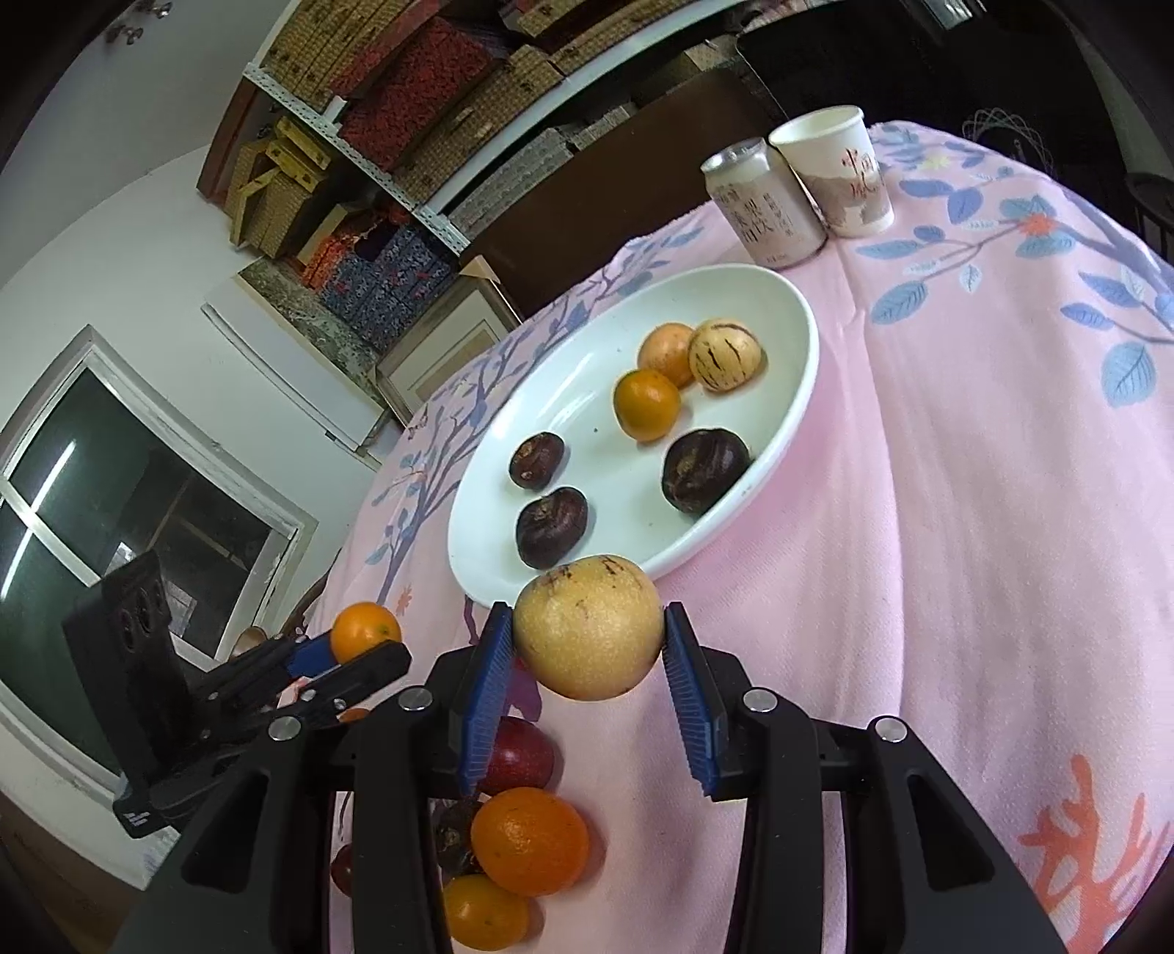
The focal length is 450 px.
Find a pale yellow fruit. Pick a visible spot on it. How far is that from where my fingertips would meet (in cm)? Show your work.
Where the fingertips would meet: at (593, 625), depth ≈ 12.9 cm
Pale yellow fruit: at (588, 624), depth ≈ 10.3 cm
Ahead = object depth - fingertip depth = 10.3 - 12.9 = -2.6 cm
Right of the fingertips ≈ -0.2 cm
Down from the fingertips ≈ -0.7 cm
Total distance = sqrt(ahead^2 + right^2 + down^2) = sqrt((-2.6)^2 + (-0.2)^2 + (-0.7)^2) = 2.7 cm
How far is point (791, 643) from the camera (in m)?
0.141
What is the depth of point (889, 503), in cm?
14.0
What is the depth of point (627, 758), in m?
0.156
